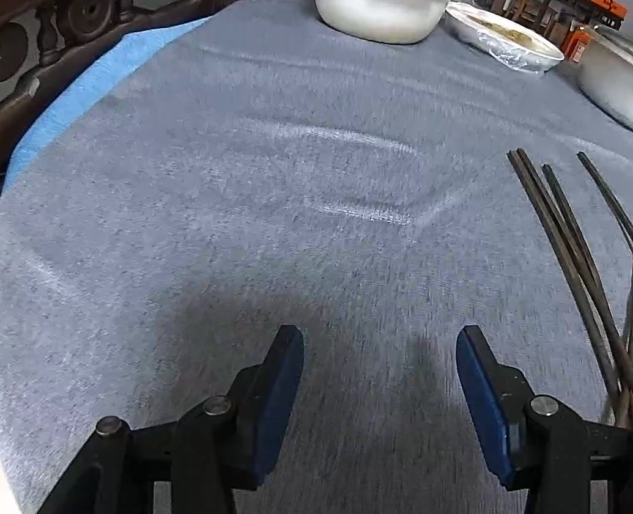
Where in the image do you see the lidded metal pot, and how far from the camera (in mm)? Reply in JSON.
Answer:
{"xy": [632, 85], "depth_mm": 326}

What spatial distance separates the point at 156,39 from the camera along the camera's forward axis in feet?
1.011

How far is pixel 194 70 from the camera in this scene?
28.3 cm

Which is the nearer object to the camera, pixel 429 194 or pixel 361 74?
pixel 429 194

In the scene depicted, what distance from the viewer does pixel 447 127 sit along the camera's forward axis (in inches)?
10.65

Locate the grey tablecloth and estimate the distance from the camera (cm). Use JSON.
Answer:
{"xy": [268, 198], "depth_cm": 19.9}

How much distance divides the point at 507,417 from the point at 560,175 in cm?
26.2

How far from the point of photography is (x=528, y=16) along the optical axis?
3.094 metres

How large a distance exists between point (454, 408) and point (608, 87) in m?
0.501

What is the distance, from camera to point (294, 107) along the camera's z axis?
259 mm

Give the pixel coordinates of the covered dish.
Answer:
(506, 36)

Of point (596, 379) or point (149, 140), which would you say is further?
point (149, 140)

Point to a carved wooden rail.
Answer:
(41,3)

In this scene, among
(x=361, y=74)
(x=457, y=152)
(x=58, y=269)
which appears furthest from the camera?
(x=361, y=74)

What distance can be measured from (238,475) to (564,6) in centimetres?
459.4

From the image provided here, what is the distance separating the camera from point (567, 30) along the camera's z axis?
2908 millimetres

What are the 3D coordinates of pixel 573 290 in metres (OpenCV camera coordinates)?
(0.147, 0.021, 0.181)

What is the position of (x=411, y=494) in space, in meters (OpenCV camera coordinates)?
(0.031, 0.087, 0.114)

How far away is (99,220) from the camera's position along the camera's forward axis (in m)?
0.176

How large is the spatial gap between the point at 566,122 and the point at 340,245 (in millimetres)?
330

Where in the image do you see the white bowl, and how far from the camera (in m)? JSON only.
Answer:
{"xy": [378, 6], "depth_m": 0.333}

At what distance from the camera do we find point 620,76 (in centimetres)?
33.4

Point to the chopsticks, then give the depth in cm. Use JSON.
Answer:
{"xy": [588, 268], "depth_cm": 19.0}
